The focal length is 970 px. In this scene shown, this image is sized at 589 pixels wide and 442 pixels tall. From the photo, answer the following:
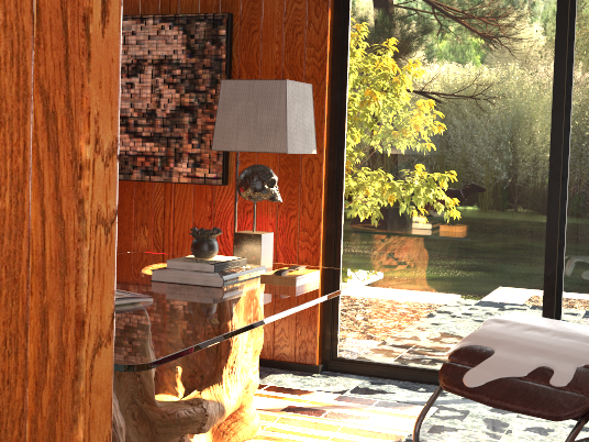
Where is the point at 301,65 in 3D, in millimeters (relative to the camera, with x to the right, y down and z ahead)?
(35, -768, 4794)

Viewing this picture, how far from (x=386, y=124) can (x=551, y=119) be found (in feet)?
2.54

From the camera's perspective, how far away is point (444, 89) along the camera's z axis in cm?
462

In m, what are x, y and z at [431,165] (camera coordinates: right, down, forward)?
(0.65, -0.27, 4.67)

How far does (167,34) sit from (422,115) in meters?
1.38

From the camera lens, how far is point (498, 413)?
424 cm

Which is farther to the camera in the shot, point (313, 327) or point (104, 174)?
point (313, 327)

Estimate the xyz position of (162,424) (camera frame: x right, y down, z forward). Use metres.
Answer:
(-0.42, 0.64, 3.09)

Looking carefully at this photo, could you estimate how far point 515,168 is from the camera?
4.53 m

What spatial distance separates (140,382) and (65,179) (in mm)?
2137

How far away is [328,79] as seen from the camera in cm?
476

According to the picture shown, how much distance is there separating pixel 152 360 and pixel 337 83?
2.86 m

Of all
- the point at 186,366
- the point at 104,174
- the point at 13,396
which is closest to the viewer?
the point at 13,396

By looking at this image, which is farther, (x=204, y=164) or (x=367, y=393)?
(x=204, y=164)

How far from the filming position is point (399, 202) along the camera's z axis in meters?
4.74

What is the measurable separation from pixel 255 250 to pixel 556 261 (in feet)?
4.96

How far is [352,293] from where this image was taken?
15.9 feet

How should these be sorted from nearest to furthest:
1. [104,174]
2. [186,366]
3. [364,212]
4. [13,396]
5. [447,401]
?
[13,396]
[104,174]
[186,366]
[447,401]
[364,212]

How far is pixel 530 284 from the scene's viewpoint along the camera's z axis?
14.9 feet

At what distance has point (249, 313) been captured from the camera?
2.81 metres

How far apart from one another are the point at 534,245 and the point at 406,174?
27.1 inches

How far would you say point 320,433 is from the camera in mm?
3842

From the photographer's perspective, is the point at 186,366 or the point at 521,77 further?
the point at 521,77
